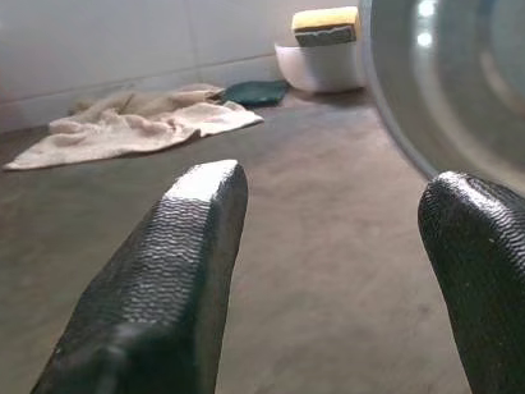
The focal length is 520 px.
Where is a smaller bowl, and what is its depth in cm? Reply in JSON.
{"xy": [330, 68], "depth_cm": 56.0}
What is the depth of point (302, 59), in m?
0.563
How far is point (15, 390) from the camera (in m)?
0.217
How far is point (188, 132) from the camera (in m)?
0.510
